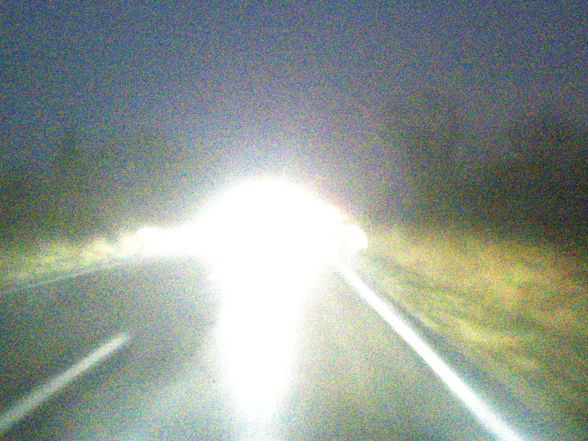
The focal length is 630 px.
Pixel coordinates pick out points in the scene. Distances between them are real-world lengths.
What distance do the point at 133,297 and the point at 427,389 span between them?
772 centimetres

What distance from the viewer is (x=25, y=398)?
5404 mm

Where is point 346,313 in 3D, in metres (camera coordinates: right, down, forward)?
(0.86, 1.46, 10.27)

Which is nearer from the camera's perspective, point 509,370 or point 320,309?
point 509,370

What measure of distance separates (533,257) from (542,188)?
1.48 metres

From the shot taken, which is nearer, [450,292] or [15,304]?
[15,304]

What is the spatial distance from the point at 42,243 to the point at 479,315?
1797cm

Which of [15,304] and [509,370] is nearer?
[509,370]

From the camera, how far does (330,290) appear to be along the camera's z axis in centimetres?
1351

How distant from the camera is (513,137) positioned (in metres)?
18.8

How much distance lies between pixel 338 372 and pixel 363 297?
584 cm

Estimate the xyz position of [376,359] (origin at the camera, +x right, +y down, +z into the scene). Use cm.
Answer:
(91, 146, 688)

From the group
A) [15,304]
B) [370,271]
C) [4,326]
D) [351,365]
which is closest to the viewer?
[351,365]

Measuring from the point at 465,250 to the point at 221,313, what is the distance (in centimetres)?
1200

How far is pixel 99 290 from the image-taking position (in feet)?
42.0

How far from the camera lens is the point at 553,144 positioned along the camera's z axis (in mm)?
13410

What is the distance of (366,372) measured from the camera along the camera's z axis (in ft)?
20.9

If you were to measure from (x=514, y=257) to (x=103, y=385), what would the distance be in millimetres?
11662

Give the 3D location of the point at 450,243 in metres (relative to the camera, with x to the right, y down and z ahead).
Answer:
(5.12, 0.74, 20.45)

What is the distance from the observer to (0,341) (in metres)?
7.88

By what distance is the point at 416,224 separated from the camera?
27.8 metres

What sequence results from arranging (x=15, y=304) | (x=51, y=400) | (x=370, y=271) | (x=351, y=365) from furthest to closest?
(x=370, y=271) > (x=15, y=304) > (x=351, y=365) > (x=51, y=400)

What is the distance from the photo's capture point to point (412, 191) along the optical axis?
90.8 ft
